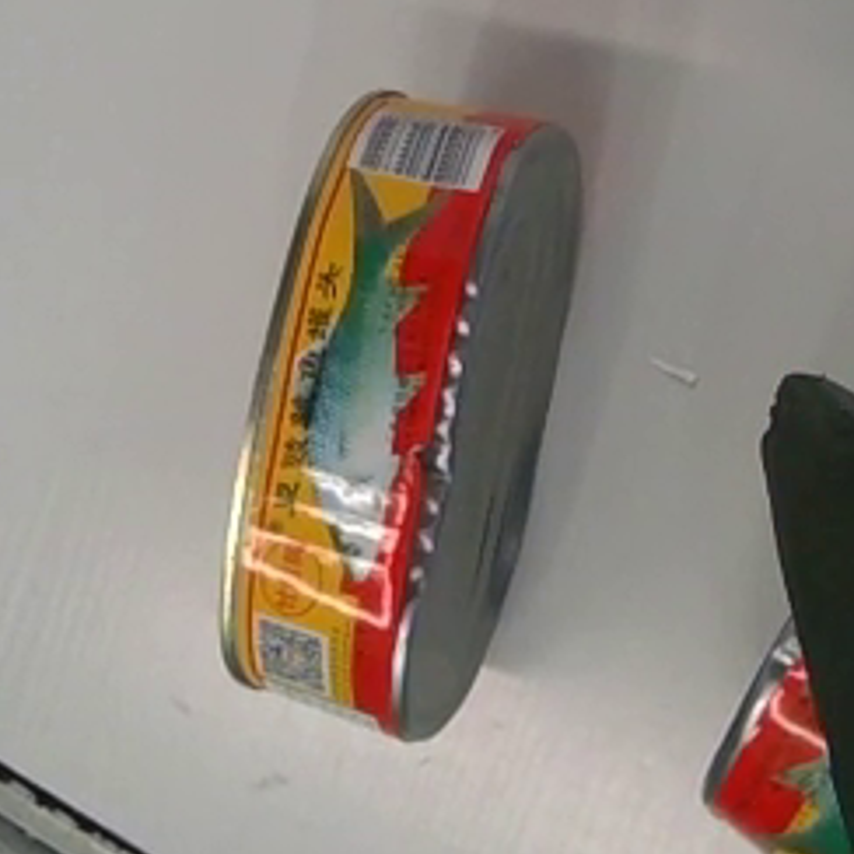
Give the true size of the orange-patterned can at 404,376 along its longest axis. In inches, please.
5.3
